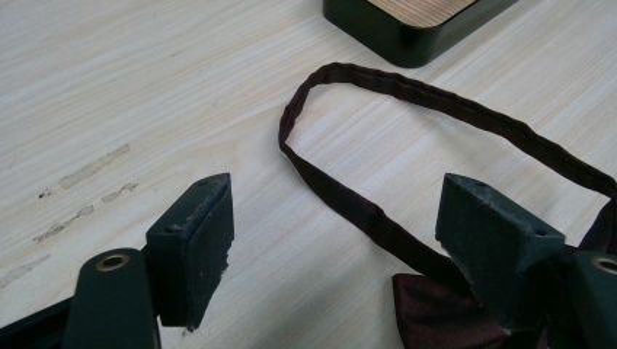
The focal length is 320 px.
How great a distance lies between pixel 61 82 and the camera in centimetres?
20.5

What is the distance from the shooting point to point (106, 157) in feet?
0.573

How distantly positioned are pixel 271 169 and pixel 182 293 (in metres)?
0.106

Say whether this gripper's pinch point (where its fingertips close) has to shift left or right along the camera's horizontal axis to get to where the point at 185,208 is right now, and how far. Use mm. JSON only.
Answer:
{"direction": "left", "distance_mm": 39}

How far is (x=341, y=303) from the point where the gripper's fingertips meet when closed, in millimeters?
53

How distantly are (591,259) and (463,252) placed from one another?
0.093 ft

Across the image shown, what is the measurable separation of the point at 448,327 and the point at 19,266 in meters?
0.191

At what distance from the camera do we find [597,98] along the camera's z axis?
0.634 feet

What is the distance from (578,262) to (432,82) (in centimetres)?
16.1

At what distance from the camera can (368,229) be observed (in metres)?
0.150

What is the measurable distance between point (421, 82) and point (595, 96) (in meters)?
0.109

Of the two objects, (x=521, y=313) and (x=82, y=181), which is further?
(x=82, y=181)

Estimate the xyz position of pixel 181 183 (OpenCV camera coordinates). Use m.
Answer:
(-0.067, 0.005, 0.166)

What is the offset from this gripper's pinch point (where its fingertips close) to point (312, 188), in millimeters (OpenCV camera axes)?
(-8, -1, 49)

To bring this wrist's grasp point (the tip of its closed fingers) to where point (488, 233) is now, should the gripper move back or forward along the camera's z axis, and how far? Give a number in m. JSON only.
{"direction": "back", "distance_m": 0.036}

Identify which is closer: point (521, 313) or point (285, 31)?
point (521, 313)

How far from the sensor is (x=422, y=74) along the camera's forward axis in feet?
0.671

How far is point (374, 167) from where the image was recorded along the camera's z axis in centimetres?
17.0

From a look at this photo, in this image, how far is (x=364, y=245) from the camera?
148mm

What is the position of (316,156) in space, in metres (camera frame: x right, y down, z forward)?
(0.004, -0.010, 0.174)

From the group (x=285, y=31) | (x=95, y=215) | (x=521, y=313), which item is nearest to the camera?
(x=521, y=313)

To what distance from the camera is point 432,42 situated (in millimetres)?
193

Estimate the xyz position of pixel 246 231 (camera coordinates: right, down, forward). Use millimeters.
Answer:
(-30, 28, 152)

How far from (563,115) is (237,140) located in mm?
193

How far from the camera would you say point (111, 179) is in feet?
0.550

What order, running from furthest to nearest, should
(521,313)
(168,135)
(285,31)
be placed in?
(285,31) → (168,135) → (521,313)
